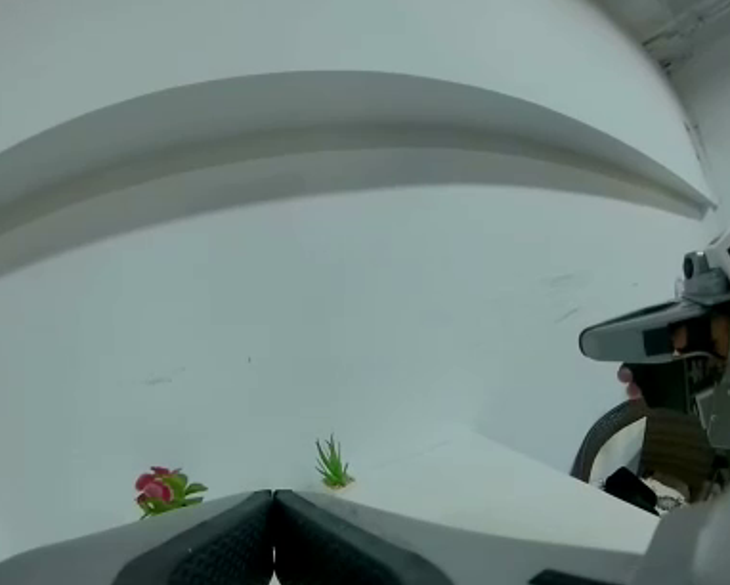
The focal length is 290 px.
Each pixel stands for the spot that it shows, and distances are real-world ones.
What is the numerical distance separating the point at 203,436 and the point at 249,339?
0.213m

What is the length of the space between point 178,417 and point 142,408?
2.96 inches

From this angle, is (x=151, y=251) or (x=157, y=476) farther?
(x=151, y=251)

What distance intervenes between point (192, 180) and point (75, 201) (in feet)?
0.835

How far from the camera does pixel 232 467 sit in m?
0.445

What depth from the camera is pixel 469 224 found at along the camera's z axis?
75.9cm

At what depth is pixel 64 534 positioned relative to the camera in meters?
0.251

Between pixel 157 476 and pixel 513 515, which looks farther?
pixel 513 515

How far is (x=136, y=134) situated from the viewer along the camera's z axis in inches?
16.06

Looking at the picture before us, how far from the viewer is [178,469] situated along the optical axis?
401 mm

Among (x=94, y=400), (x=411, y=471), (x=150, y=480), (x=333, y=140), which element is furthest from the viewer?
(x=333, y=140)

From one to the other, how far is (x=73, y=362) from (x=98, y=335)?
79 millimetres

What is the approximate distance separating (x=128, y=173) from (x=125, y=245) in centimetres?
16.2

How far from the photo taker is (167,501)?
29.4 centimetres

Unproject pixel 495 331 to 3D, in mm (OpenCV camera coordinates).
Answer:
(334, 89, 747)

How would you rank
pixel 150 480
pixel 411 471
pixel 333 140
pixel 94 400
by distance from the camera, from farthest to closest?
pixel 333 140, pixel 411 471, pixel 94 400, pixel 150 480

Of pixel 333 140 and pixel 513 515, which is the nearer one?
pixel 513 515

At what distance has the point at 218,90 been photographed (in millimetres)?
419

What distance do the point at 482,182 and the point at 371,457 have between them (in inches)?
29.50

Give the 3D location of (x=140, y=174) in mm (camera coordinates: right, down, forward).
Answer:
(-426, -266, 465)

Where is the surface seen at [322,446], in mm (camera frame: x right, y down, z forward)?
(-73, 306, 523)

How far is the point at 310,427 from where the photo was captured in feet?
1.708

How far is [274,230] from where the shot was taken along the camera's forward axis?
1.823 ft
